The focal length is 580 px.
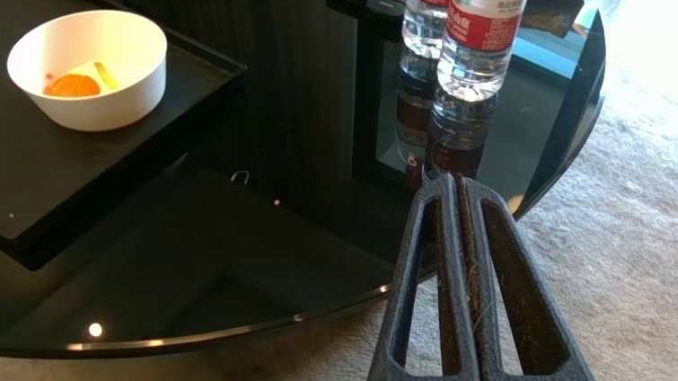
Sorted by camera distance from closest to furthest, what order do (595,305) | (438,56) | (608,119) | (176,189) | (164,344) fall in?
(164,344) → (176,189) → (438,56) → (595,305) → (608,119)

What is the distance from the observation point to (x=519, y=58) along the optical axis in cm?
59.7

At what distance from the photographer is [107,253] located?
1.432 feet

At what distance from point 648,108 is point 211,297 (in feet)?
3.786

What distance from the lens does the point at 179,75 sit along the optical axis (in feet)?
1.837

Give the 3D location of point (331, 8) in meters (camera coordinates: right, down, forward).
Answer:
(-0.006, -0.201, 0.656)

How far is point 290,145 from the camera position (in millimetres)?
511

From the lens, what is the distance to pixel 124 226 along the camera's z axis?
45.2cm

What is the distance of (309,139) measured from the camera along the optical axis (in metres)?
0.516

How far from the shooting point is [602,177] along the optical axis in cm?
107.8

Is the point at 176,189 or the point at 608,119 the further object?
the point at 608,119

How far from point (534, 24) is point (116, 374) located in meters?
0.718

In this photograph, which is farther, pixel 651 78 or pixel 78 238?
pixel 651 78

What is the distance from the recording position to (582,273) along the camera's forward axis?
3.051 ft

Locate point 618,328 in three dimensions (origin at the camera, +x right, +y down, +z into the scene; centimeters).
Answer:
(44.3, 21.8, 85.9)

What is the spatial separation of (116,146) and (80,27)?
0.411 feet

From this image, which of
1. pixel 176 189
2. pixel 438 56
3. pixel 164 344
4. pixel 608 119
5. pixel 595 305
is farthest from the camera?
pixel 608 119

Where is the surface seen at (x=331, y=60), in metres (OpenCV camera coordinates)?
(-0.005, -0.130, 0.593)

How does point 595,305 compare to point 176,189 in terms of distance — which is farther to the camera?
point 595,305

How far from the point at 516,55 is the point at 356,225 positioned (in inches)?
11.31

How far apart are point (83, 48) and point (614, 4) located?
1.423 metres

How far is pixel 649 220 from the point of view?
1.007 m

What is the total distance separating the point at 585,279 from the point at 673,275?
16.0 centimetres
